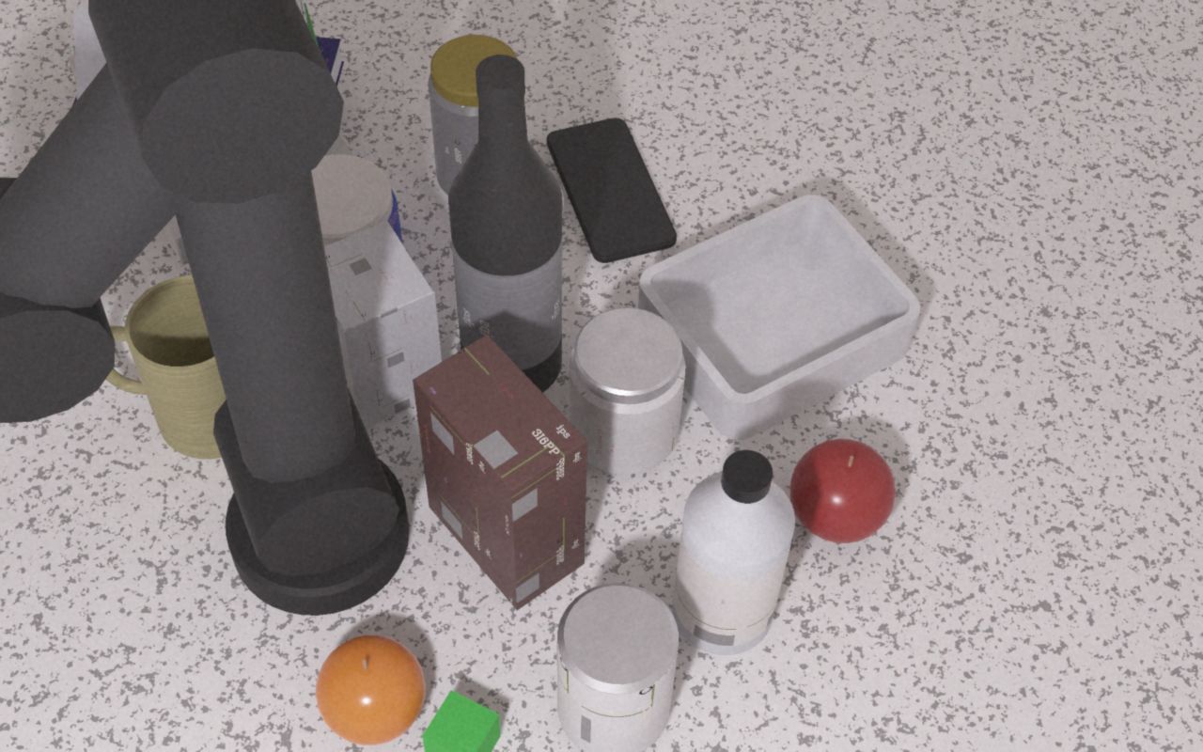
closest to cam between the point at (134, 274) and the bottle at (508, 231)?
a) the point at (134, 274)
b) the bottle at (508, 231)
b
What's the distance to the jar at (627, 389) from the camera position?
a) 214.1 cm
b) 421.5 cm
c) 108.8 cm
c
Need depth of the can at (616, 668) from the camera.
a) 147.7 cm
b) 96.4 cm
b
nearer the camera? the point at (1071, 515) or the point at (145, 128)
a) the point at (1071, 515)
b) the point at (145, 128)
b
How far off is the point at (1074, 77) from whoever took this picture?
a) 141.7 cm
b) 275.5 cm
a
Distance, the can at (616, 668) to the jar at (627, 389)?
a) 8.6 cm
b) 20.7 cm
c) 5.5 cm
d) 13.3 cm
b
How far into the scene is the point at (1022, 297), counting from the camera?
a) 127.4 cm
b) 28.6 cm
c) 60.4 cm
a
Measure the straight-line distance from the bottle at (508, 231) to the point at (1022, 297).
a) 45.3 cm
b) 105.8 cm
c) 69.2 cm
a
